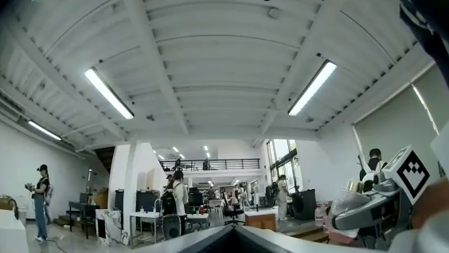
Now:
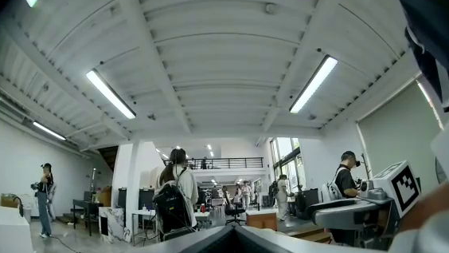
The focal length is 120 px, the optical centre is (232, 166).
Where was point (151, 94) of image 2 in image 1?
[150, 94]
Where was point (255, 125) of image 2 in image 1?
[253, 127]
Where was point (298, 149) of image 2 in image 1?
[294, 150]
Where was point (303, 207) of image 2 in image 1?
[301, 207]
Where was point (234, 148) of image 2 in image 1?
[231, 150]
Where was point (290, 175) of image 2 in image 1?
[287, 176]
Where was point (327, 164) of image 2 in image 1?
[324, 165]
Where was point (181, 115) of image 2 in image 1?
[179, 116]
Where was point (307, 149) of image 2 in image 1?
[304, 151]
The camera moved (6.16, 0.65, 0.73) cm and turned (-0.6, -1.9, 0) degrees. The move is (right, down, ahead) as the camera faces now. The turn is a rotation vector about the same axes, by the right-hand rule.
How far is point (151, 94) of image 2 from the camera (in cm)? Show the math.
In image 1: (150, 94)
Lens distortion: too large to triangulate
Depth ~ 177.1 cm
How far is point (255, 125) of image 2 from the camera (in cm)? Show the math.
In image 1: (253, 127)
Lens distortion: small
With the camera's turn undone = (253, 127) rotated by (0.6, 1.9, 0) degrees = (257, 125)
Parallax in x = 257 - 255 = 2 px, too small to triangulate
Depth ~ 309.2 cm
